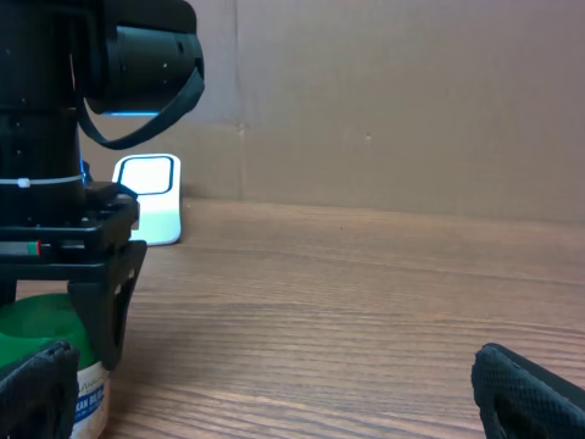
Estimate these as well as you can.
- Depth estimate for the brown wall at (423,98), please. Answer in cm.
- It's 55.3 cm away.
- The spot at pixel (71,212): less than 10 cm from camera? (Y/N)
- N
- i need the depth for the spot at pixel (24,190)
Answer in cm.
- Depth: 19.4 cm.
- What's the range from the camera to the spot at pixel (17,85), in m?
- It's roughly 0.182 m from the lens.
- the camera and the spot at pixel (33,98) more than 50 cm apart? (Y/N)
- N
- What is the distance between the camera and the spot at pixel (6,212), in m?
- I'd estimate 0.195 m.
